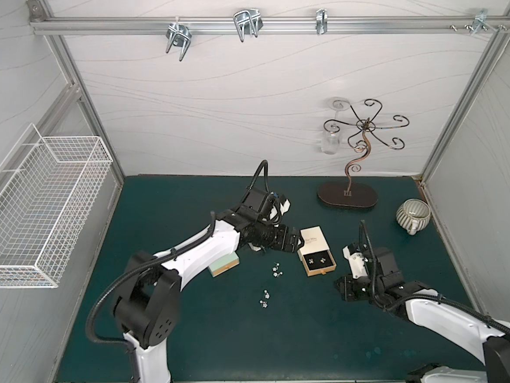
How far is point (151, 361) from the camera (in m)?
0.56
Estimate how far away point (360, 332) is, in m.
0.86
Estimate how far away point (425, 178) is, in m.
1.26
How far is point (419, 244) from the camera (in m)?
1.07
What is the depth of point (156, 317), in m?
0.48
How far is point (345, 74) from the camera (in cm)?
94.9
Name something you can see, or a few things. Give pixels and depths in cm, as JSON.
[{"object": "black metal jewelry stand", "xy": [347, 194], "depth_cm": 117.2}, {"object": "white wire basket", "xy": [24, 227], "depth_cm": 69.5}, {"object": "aluminium cross bar", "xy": [506, 26], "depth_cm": 80.8}, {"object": "grey ribbed ceramic ornament", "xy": [414, 214], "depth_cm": 111.3}, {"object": "clear glass on stand", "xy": [330, 141], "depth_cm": 106.3}]
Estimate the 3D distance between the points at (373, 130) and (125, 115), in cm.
78.2
